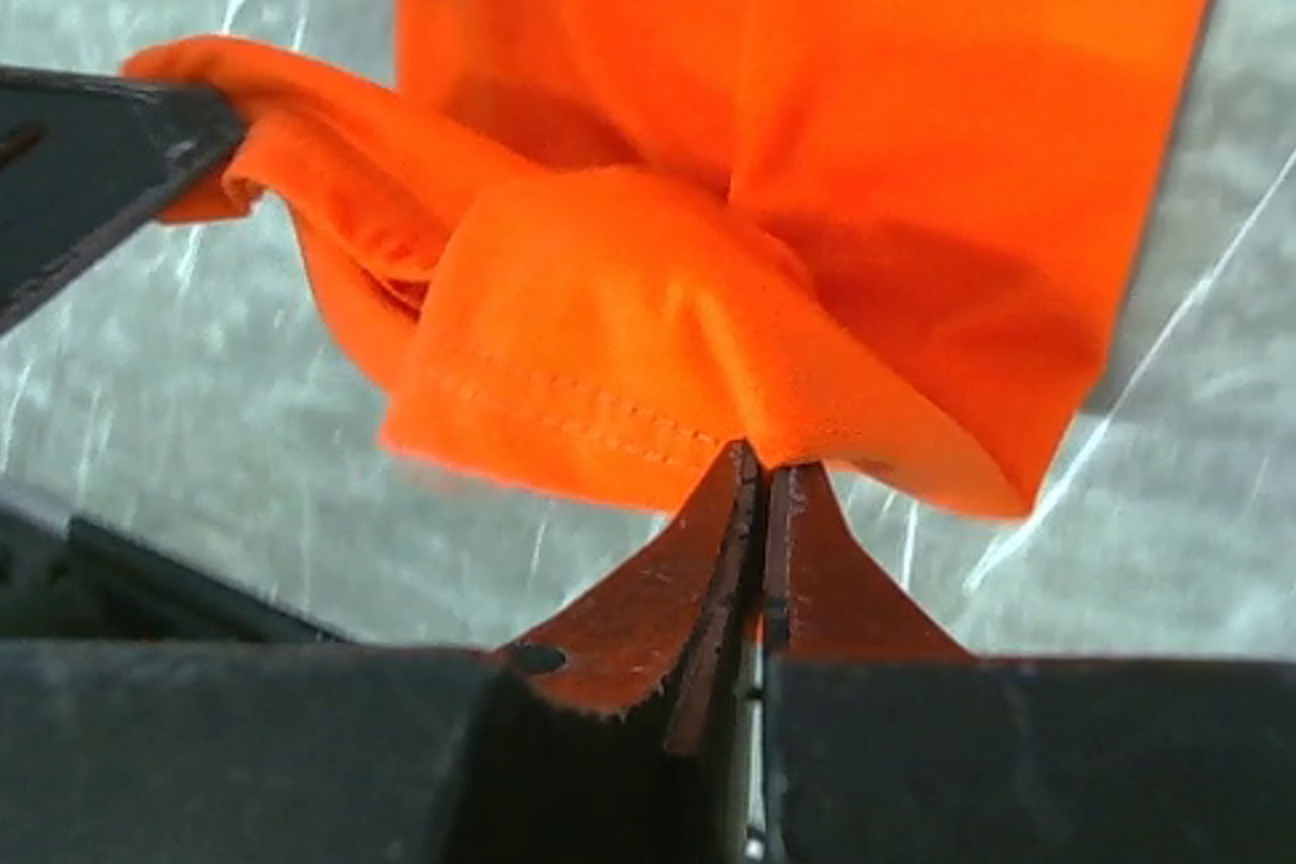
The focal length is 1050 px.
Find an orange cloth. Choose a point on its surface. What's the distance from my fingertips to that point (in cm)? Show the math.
Where the fingertips would meet: at (769, 469), depth ≈ 14.9 cm
Orange cloth: at (801, 17), depth ≈ 23.6 cm
Forward = object depth - fingertip depth = 23.6 - 14.9 = 8.7 cm
Right of the fingertips ≈ 0.4 cm
Down from the fingertips ≈ -9.1 cm
Distance = sqrt(forward^2 + right^2 + down^2) = sqrt(8.7^2 + 0.4^2 + (-9.1)^2) = 12.6 cm
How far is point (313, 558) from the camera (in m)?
0.378
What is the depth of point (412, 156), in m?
0.206
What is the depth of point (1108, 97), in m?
0.218
